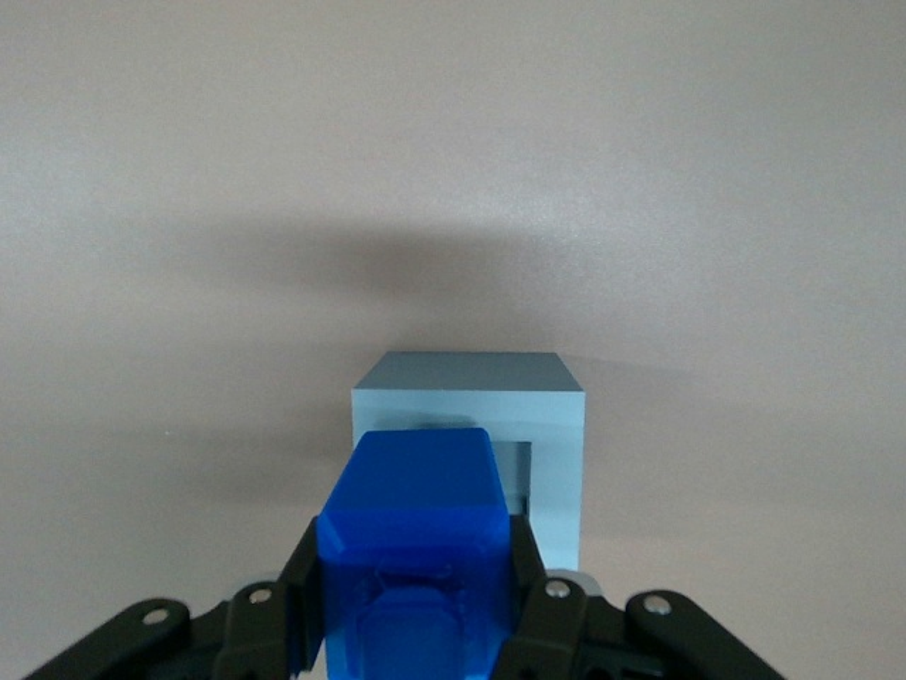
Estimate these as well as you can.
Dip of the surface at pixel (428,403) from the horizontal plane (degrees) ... 2
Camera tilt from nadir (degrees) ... 9
